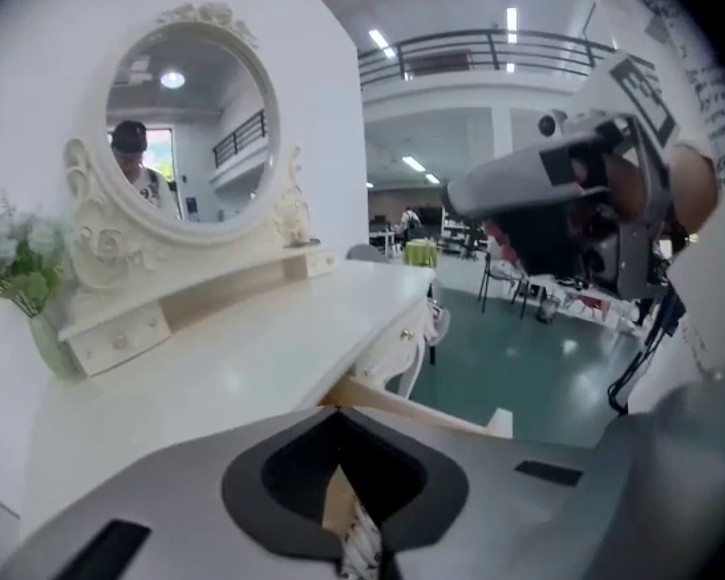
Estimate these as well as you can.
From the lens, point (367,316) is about 357 millimeters away.
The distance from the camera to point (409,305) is 438 millimeters.
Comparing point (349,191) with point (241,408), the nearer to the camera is point (241,408).
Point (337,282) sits 544 millimeters from the camera.
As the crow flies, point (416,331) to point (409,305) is 125 millimeters.
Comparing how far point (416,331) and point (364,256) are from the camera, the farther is point (364,256).
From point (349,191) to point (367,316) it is 780 millimeters.
